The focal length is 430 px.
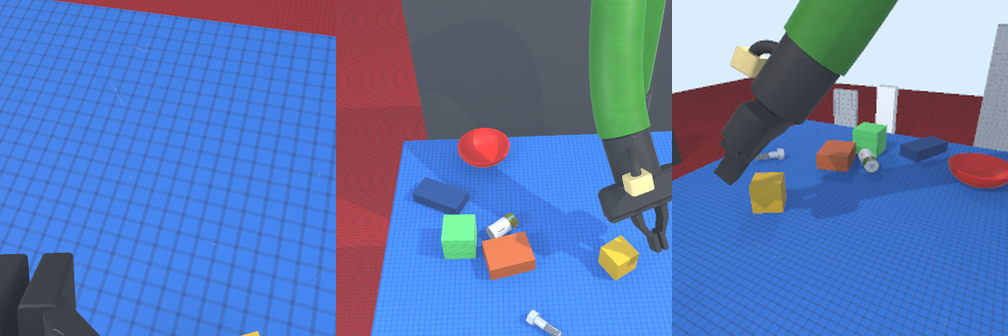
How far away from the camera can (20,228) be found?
7.67 inches

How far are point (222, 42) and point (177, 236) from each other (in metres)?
0.11

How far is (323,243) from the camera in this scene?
7.37 inches

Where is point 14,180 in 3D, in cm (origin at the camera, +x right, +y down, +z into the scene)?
(-7.5, 0.6, 20.7)

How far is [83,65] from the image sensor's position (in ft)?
0.79

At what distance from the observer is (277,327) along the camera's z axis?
17.2cm

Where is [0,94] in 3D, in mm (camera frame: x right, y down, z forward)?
(-92, -41, 233)

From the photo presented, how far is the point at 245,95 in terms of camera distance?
0.22 metres

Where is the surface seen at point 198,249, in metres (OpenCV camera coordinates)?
(0.013, 0.035, 0.188)

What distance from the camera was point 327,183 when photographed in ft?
0.66

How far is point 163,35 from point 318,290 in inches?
6.06

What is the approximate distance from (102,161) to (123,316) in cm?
7.3

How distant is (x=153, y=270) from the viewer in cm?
18.4

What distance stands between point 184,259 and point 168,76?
99mm

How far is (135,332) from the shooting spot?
0.17 metres

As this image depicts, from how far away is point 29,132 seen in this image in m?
0.22
